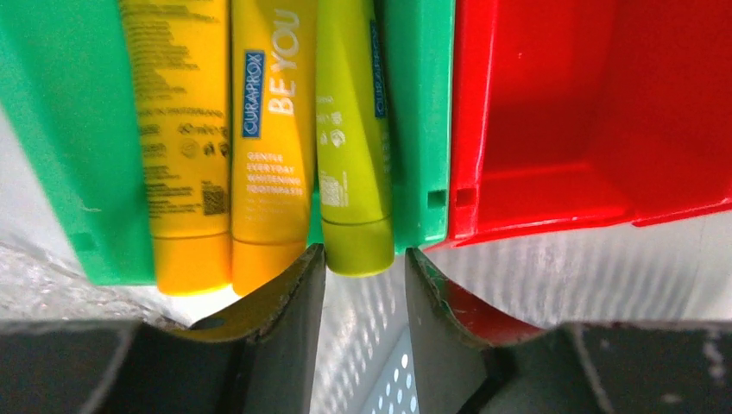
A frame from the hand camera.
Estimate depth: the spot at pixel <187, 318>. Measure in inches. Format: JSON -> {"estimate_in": 9.1}
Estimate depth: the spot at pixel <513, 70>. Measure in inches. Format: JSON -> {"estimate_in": 7.3}
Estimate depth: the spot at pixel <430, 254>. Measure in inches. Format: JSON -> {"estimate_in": 9.2}
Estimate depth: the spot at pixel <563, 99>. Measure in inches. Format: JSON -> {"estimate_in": 7.7}
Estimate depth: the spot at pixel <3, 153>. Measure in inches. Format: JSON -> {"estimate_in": 6.7}
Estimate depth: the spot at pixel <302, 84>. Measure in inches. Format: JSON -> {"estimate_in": 5.4}
